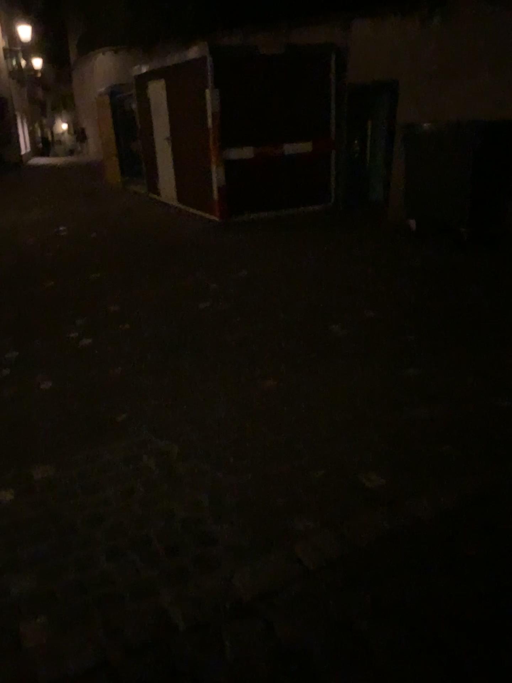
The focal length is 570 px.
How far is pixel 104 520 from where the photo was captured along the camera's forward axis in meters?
2.30

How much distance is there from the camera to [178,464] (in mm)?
2674

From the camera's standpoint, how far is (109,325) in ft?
15.6

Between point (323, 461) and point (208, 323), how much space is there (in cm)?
221

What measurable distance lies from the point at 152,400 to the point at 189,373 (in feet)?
1.34

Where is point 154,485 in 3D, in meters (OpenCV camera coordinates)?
(-0.44, 0.67, 2.52)

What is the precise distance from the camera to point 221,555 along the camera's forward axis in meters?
2.09

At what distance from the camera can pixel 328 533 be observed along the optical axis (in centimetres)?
218

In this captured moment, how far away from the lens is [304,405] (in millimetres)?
3170

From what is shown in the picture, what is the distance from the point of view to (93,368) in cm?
387

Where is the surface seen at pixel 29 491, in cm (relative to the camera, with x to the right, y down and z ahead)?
(-98, 68, 250)

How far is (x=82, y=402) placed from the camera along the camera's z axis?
3359 mm

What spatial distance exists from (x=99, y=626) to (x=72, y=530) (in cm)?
52

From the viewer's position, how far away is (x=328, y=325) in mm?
4367

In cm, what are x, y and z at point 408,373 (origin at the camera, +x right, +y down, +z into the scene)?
(93, 24, 348)
